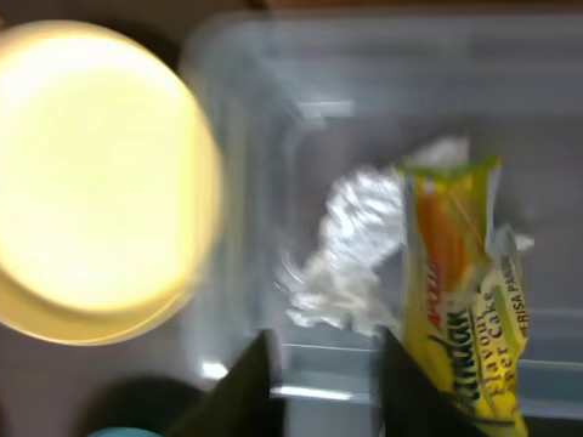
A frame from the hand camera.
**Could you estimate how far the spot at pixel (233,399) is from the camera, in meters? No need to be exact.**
0.06 meters

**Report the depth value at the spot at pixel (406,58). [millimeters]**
219 millimeters

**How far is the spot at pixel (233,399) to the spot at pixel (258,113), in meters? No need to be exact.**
0.19 meters

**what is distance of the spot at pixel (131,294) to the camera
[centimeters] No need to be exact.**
25 centimeters

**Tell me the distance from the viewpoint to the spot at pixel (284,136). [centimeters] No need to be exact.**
23 centimeters

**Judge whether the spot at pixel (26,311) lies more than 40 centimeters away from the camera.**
no

